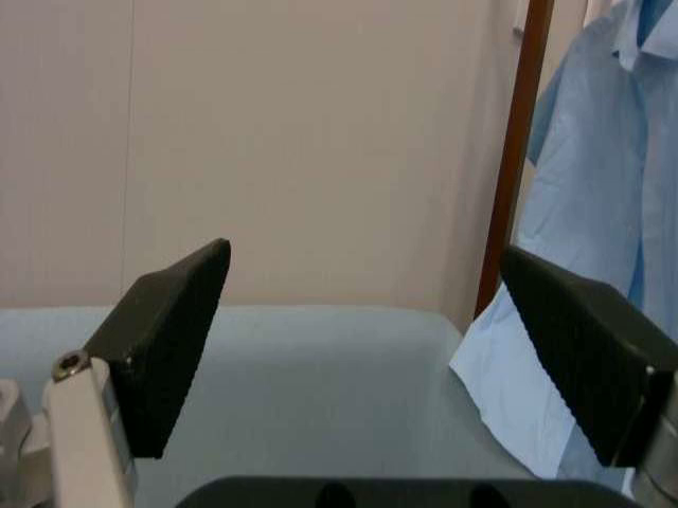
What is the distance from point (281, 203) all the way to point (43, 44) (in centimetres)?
36.2

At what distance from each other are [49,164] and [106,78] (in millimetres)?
116

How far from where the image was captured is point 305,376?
581 millimetres

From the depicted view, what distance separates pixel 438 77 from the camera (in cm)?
75.4

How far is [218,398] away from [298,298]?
0.715ft

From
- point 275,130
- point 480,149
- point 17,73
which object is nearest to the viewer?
point 17,73

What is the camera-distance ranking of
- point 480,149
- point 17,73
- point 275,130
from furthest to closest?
point 480,149
point 275,130
point 17,73

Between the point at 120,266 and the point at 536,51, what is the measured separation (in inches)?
35.07

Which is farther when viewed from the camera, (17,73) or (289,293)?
(289,293)

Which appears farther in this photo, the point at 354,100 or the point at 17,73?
the point at 354,100

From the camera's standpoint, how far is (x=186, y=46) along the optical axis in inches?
20.38

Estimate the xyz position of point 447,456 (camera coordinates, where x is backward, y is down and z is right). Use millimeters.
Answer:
(-644, 284, 212)

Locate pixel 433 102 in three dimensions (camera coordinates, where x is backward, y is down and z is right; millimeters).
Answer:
(-758, -255, 218)

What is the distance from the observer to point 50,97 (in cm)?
45.2

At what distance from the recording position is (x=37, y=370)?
0.405 m

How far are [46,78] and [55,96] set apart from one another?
0.018 m

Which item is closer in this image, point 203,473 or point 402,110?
point 203,473

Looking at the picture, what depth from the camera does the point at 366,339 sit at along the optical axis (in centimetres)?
63.9

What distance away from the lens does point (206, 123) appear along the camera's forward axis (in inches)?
21.58

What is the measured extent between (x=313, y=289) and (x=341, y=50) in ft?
1.140

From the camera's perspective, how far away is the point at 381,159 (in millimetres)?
717

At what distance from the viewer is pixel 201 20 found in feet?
1.707

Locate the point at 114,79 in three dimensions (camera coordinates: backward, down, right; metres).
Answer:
(-0.483, -0.187, -0.312)
